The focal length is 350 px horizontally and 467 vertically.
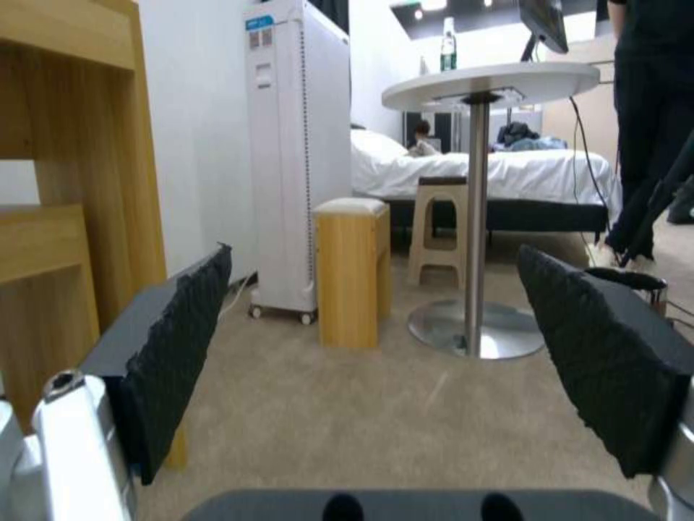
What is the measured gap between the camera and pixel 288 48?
56.56 inches

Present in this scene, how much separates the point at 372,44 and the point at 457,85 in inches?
132.72

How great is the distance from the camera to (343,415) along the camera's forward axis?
3.433ft

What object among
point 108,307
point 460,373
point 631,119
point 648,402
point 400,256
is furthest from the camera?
point 400,256

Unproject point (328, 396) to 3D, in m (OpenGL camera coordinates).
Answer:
(-0.063, -0.332, -1.137)

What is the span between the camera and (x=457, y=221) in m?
2.143

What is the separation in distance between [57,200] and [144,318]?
3.390 feet

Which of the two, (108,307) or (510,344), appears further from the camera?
(510,344)

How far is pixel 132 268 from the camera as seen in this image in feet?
2.626

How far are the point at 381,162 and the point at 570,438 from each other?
202.2cm

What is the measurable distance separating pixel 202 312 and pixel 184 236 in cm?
180.8

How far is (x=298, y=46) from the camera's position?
1.424 metres

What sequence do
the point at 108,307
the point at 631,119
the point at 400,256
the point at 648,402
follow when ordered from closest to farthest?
the point at 648,402, the point at 108,307, the point at 631,119, the point at 400,256

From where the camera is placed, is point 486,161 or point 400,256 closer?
point 486,161

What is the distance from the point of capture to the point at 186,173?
172.7 cm

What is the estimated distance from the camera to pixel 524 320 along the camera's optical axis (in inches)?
61.30

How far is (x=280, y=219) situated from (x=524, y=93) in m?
1.051

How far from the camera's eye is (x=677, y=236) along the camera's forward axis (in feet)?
9.749

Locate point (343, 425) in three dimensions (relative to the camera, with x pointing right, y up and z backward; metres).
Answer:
(-0.013, -0.357, -1.007)

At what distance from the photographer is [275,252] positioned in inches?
64.24

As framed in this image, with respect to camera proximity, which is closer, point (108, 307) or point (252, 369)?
point (108, 307)

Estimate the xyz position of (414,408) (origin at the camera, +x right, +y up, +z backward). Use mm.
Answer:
(202, -341, -1068)

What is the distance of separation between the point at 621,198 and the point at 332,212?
184.3cm
